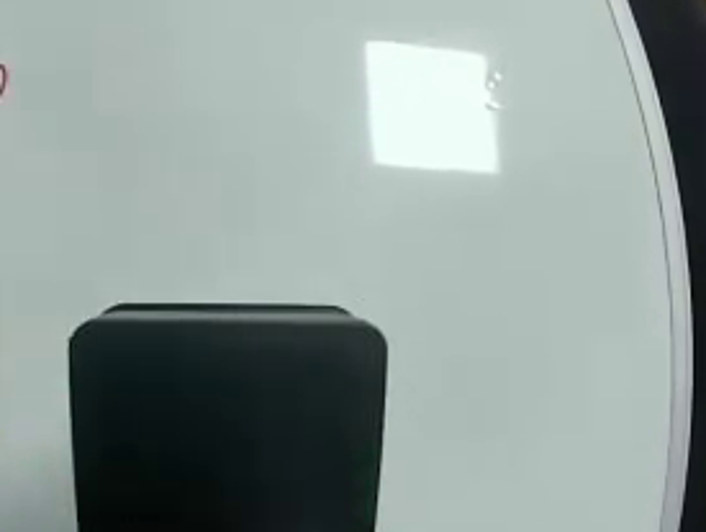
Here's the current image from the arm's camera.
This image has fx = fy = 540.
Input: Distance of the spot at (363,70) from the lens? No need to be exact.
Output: 23 cm
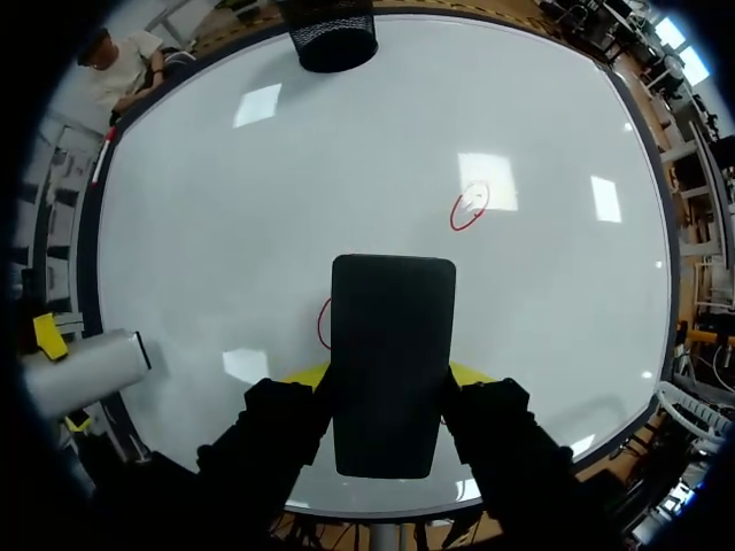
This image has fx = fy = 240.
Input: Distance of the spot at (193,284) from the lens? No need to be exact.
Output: 17 cm
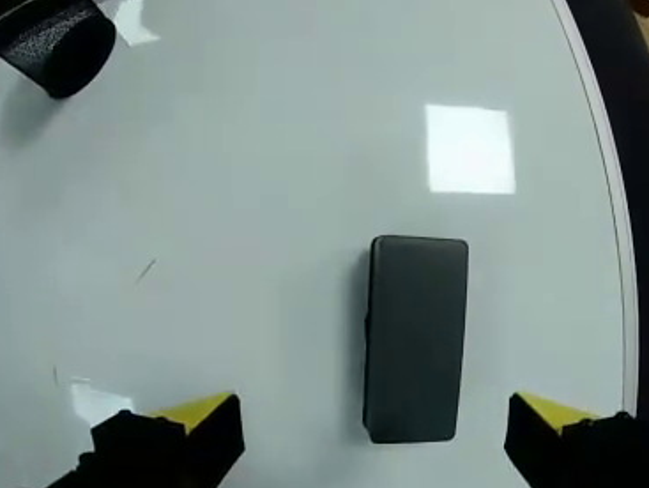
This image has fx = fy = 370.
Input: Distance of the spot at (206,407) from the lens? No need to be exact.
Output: 9 cm
